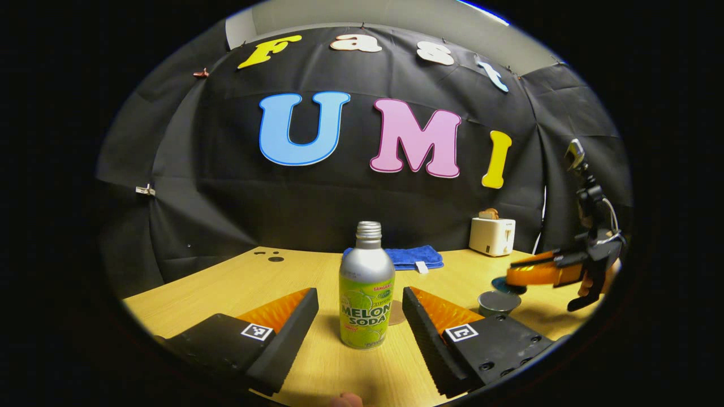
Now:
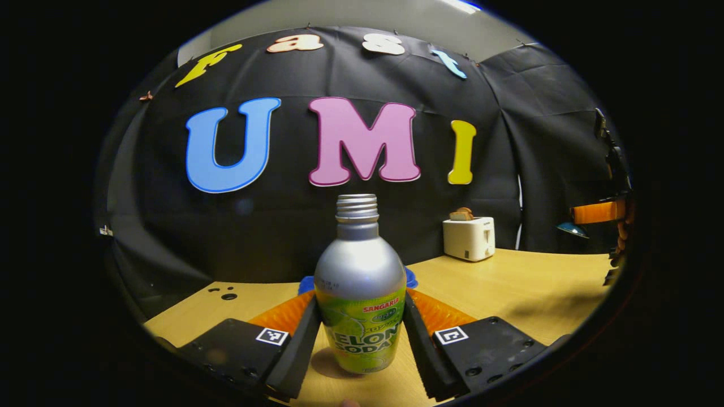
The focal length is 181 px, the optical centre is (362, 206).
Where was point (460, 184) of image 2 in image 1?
[492, 187]
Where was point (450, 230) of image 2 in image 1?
[477, 227]
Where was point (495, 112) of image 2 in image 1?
[532, 126]
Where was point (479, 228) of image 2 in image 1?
[502, 227]
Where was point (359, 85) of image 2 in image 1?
[415, 90]
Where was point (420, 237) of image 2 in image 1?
[450, 229]
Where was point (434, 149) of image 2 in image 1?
[473, 154]
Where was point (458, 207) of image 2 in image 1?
[487, 207]
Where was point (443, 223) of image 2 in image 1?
[472, 219]
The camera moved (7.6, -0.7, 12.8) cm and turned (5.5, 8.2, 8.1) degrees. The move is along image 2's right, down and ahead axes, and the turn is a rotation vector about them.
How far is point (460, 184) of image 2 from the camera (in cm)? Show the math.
Same point in image 1: (492, 187)
Lens distortion: too large to triangulate
Depth by eye ≈ 66.3 cm
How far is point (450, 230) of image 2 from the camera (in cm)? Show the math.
Same point in image 1: (477, 227)
Lens distortion: too large to triangulate
Depth by eye ≈ 62.7 cm
